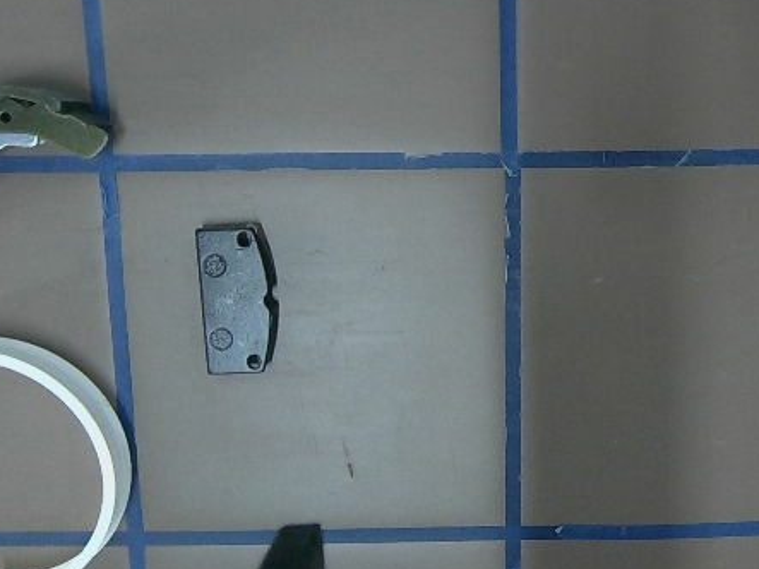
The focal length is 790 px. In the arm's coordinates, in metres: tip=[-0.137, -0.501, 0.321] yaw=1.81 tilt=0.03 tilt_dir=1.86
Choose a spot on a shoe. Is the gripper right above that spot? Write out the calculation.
Shoe: at (21, 122)
Spot straight below the gripper: (508, 285)
Offset right in the picture ≈ -0.273 m
Offset up in the picture ≈ 0.104 m
Picture right, in the arm's axes = (cos(yaw), sin(yaw)) = (cos(1.81), sin(1.81)) = (-0.237, 0.972)
Picture up, in the arm's axes = (-sin(yaw), cos(yaw)) = (-0.972, -0.237)
Move = offset right · picture right + offset up · picture up = -0.273 · (-0.237, 0.972) + 0.104 · (-0.972, -0.237) = (-0.036, -0.290) m
Goal = tip + move = (-0.137, -0.501) + (-0.036, -0.290) = (-0.173, -0.791) m
Length of the move = √((-0.036)² + (-0.290)²) = 0.292 m
Lined up (within 0.02 m)? 0.292 ≥ 0.02, so no
